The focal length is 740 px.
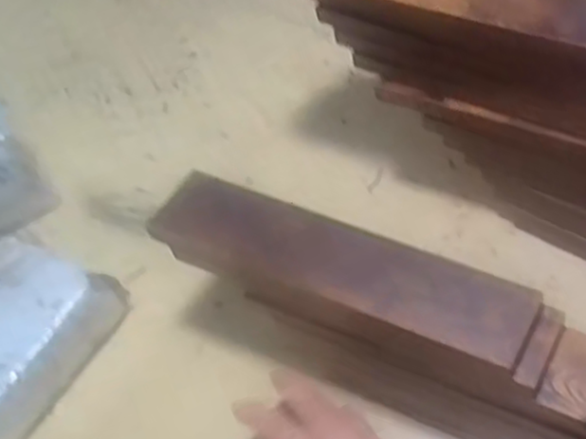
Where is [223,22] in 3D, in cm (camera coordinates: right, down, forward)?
(-7.5, -23.2, 93.0)

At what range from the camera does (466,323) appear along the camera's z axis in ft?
1.511

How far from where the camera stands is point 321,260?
0.503 m

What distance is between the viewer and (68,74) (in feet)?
3.018

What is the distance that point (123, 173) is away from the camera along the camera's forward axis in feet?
2.638

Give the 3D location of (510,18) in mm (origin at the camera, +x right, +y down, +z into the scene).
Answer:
(150, -138, 497)

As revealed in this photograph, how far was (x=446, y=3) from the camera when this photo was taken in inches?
20.62

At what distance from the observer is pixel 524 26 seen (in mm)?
490

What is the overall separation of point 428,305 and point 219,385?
235mm

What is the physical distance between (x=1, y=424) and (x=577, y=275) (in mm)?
477

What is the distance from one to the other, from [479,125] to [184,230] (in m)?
0.243

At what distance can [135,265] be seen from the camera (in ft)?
2.385

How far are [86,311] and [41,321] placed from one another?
33mm

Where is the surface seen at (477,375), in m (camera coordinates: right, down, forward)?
(0.119, 0.101, 0.458)

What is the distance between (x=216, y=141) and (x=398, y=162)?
0.644ft

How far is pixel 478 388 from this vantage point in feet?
1.535

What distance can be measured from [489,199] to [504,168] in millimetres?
85

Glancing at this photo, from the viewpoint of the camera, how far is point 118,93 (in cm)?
88.4
